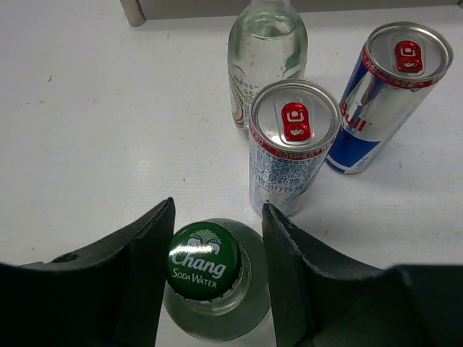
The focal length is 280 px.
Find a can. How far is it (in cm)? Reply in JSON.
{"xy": [406, 57], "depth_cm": 17.5}
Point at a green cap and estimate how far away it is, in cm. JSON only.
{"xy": [205, 256], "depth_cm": 8.8}
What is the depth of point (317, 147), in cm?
15.2
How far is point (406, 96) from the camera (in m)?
0.178
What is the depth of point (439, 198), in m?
0.270
